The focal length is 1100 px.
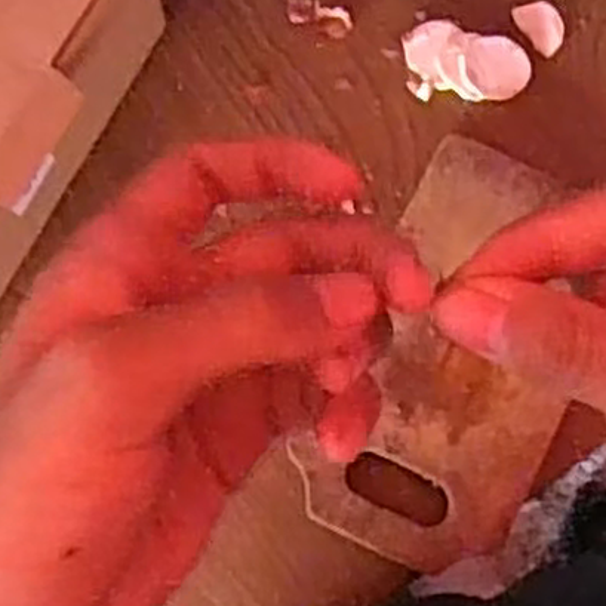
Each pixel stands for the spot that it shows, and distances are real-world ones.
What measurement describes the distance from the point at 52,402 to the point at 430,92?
53.7cm

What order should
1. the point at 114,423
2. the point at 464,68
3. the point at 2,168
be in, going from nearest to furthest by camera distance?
the point at 114,423
the point at 2,168
the point at 464,68

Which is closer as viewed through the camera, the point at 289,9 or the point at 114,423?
the point at 114,423

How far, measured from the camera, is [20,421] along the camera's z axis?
0.207 m

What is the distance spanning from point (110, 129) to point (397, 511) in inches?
11.74

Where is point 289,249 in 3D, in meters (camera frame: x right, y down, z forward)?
(-0.003, -0.012, 0.254)

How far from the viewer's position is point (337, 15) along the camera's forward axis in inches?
28.44

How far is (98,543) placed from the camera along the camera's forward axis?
0.685ft

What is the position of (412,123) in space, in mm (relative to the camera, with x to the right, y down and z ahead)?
(71, -115, 703)

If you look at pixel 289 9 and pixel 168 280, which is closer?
pixel 168 280

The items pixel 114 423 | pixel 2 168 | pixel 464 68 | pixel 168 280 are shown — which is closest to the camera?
pixel 114 423

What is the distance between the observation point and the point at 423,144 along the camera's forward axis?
0.700 metres

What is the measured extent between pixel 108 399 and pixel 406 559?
45.8cm

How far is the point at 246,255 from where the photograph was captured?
0.251 meters

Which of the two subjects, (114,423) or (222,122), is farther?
(222,122)

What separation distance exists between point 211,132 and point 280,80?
0.058 m

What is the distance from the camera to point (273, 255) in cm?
25.3

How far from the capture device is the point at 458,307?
0.233m

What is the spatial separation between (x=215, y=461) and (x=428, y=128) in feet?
1.577

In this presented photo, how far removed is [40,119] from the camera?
0.607 meters

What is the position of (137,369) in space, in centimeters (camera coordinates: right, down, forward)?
(-3.0, 1.2, 20.4)

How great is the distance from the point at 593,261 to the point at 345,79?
1.632 ft

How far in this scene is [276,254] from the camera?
25.3 cm
